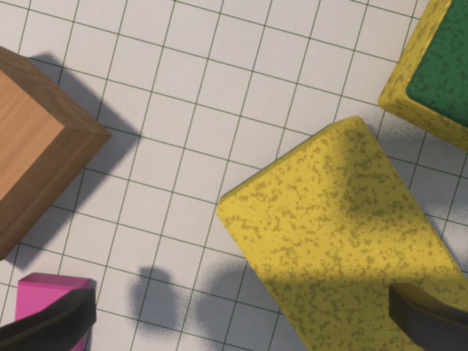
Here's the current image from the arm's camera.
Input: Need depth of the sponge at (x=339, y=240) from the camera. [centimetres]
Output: 14.3
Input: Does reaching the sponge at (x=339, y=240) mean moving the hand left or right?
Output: right
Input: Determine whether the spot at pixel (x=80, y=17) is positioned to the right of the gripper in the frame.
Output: no
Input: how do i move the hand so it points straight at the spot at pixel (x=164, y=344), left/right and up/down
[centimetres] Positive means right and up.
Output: [-3.8, -4.0]
